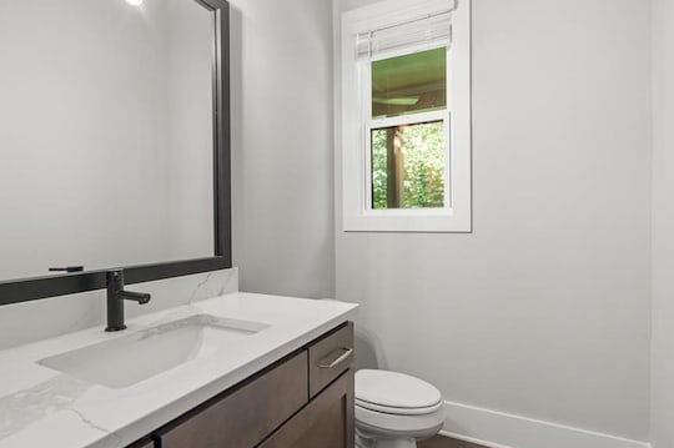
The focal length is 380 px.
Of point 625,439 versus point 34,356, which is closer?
point 34,356

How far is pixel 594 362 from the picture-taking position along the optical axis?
5.72 ft

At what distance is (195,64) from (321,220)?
105cm

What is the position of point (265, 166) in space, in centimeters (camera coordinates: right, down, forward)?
(-33, -26, 174)

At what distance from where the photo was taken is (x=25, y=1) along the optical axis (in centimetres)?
92

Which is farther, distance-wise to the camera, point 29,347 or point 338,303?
point 338,303

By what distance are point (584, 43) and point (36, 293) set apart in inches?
88.8

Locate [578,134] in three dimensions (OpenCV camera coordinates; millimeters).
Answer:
(1106, -411, 1755)

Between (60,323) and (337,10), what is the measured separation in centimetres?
218

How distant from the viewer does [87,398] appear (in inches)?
24.2

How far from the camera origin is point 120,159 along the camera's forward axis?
3.76 feet

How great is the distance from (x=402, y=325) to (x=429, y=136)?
1.06 m

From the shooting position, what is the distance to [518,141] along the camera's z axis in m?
1.87

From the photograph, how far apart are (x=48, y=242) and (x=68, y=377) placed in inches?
16.4

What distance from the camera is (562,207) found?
5.86 ft

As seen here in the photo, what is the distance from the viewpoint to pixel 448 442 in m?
1.96

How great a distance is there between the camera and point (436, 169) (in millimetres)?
2109

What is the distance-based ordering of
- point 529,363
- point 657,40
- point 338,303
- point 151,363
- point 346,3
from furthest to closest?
point 346,3, point 529,363, point 657,40, point 338,303, point 151,363

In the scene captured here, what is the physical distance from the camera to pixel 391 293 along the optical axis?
2.18 metres

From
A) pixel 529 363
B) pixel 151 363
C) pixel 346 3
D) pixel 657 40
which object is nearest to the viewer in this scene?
pixel 151 363

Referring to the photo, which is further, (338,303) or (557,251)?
(557,251)

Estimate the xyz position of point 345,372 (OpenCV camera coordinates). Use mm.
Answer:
(26, 466, 1198)

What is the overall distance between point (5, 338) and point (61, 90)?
62cm
